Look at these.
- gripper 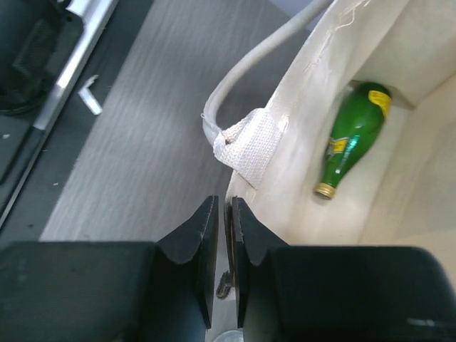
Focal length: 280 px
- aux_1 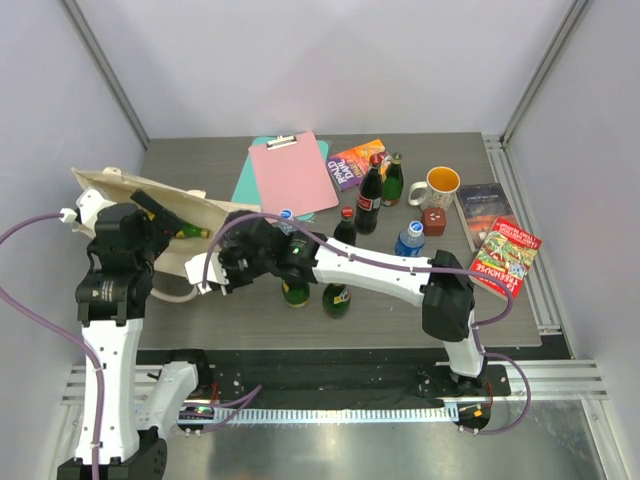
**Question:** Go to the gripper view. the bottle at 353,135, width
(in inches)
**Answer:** approx. 2.3 inches

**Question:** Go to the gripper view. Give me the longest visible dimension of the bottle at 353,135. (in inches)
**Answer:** approx. 7.5 inches

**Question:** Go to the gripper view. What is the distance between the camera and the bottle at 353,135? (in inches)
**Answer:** approx. 15.7 inches

